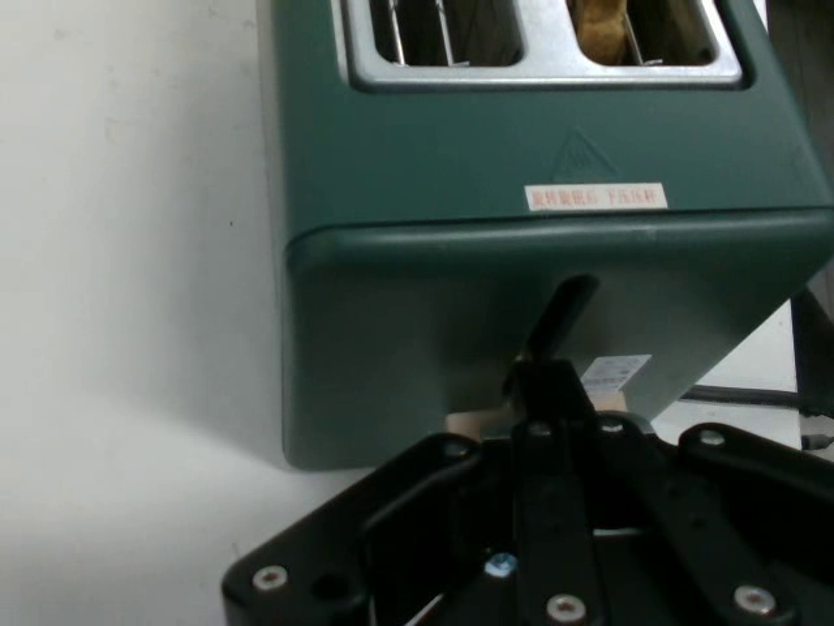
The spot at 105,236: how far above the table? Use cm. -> 0.0
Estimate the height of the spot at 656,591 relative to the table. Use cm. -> 18.7
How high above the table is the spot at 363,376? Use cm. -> 10.1
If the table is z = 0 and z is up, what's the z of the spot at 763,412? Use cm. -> 0.0
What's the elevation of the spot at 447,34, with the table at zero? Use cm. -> 11.8
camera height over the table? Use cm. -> 29.3
